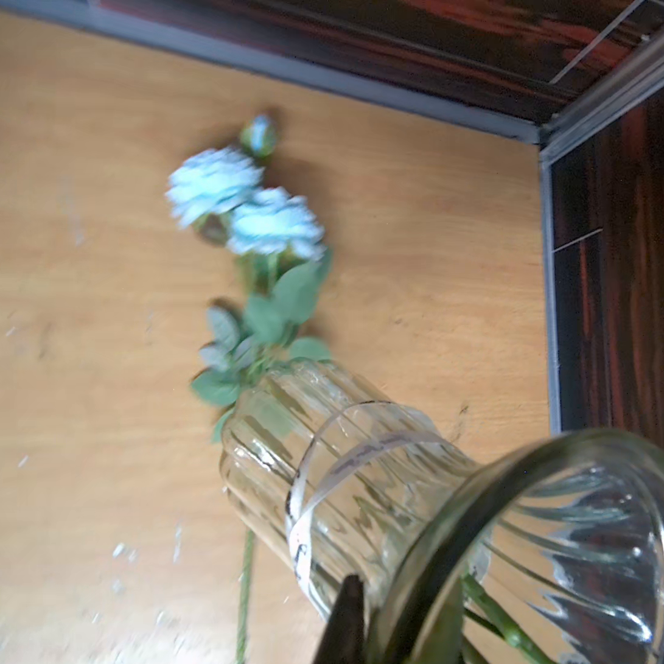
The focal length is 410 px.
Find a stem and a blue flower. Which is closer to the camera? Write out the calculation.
Stem: pixel (248, 554), depth ≈ 35.1 cm
Blue flower: pixel (215, 181), depth ≈ 31.3 cm
Comparison: 31.3 < 35.1
Answer: blue flower
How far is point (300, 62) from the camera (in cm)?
40.3
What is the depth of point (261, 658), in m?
0.349
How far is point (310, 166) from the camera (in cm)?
39.4
